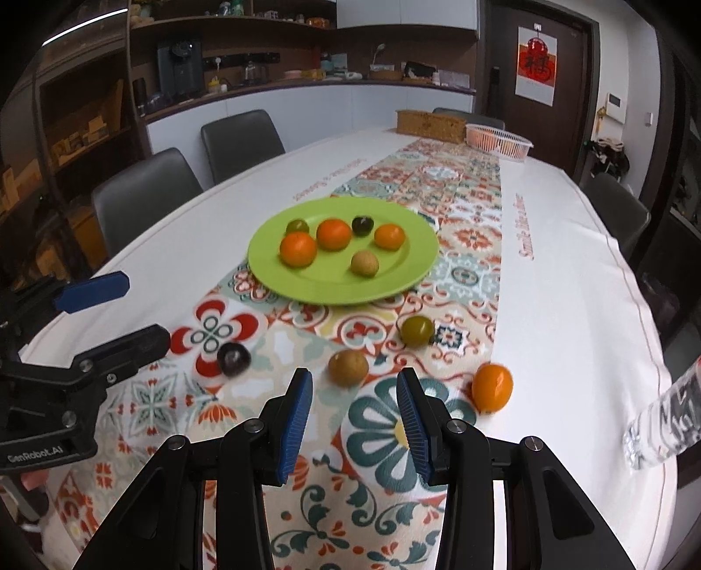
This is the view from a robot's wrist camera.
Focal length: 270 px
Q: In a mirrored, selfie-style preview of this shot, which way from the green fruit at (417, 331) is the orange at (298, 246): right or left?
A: Right.
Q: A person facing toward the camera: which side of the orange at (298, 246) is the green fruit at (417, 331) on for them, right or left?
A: Left.
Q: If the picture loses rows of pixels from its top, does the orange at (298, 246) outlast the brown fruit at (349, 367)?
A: No.
